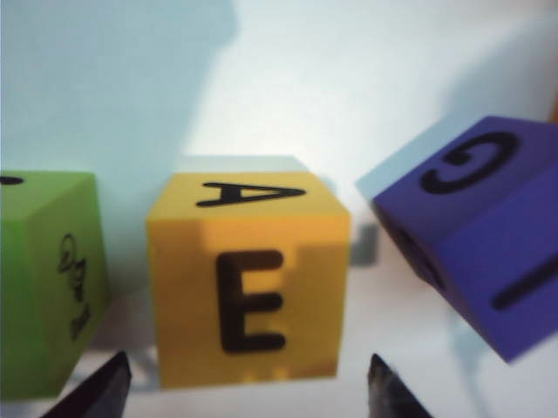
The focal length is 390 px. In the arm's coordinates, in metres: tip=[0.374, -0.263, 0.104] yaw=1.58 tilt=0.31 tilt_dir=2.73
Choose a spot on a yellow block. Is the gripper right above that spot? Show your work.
Yellow block: at (248, 261)
Spot straight below the gripper: (246, 340)
Error right in the image ≈ 0.001 m
Error up in the image ≈ 0.023 m
Image right, in the arm's axes = (cos(yaw), sin(yaw)) = (cos(1.58), sin(1.58)) = (-0.009, 1.000)
Image up, in the arm's axes = (-sin(yaw), cos(yaw)) = (-1.000, -0.009)
Move = error right · image right + error up · image up = 0.001 · (-0.009, 1.000) + 0.023 · (-1.000, -0.009) = (-0.023, 0.001) m
New position = tip + move = (0.374, -0.263) + (-0.023, 0.001) = (0.351, -0.262) m
Length of the move = √((-0.023)² + 0.001²) = 0.023 m
Lined up (within 0.02 m)? 0.023 ≥ 0.02, so no
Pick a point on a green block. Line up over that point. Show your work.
Green block: at (55, 285)
Spot straight below the gripper: (246, 340)
Error right in the image ≈ -0.049 m
Error up in the image ≈ 0.013 m
Image right, in the arm's axes = (cos(yaw), sin(yaw)) = (cos(1.58), sin(1.58)) = (-0.009, 1.000)
Image up, in the arm's axes = (-sin(yaw), cos(yaw)) = (-1.000, -0.009)
Move = error right · image right + error up · image up = -0.049 · (-0.009, 1.000) + 0.013 · (-1.000, -0.009) = (-0.013, -0.049) m
New position = tip + move = (0.374, -0.263) + (-0.013, -0.049) = (0.361, -0.312) m
Length of the move = √((-0.013)² + (-0.049)²) = 0.051 m
Lined up before moving (within 0.02 m)? 0.051 ≥ 0.02, so no
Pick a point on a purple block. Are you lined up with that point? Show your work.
Purple block: at (469, 217)
Spot straight below the gripper: (246, 340)
Error right in the image ≈ 0.059 m
Error up in the image ≈ 0.033 m
Image right, in the arm's axes = (cos(yaw), sin(yaw)) = (cos(1.58), sin(1.58)) = (-0.009, 1.000)
Image up, in the arm's axes = (-sin(yaw), cos(yaw)) = (-1.000, -0.009)
Move = error right · image right + error up · image up = 0.059 · (-0.009, 1.000) + 0.033 · (-1.000, -0.009) = (-0.034, 0.059) m
New position = tip + move = (0.374, -0.263) + (-0.034, 0.059) = (0.340, -0.204) m
Length of the move = √((-0.034)² + 0.059²) = 0.068 m
Lined up (within 0.02 m)? 0.068 ≥ 0.02, so no
